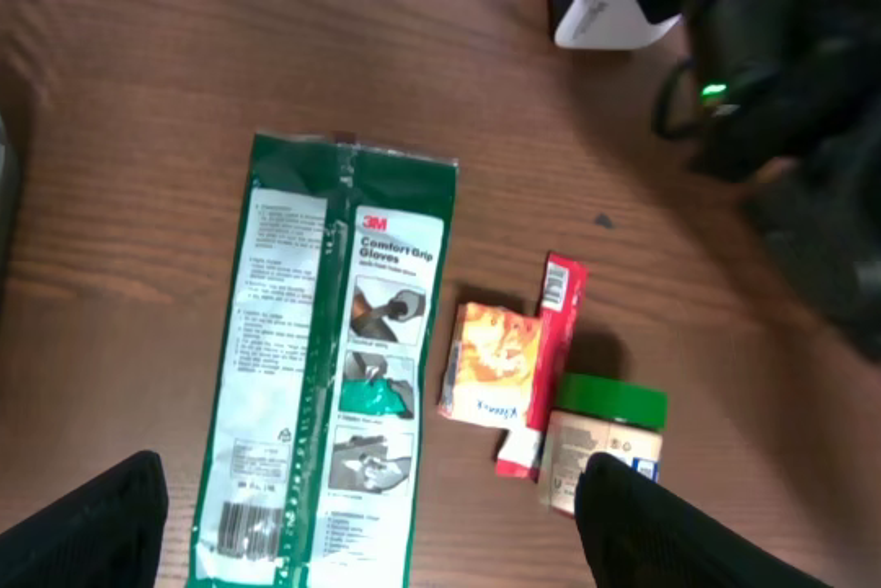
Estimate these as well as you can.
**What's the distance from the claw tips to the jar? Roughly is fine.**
0.26 meters

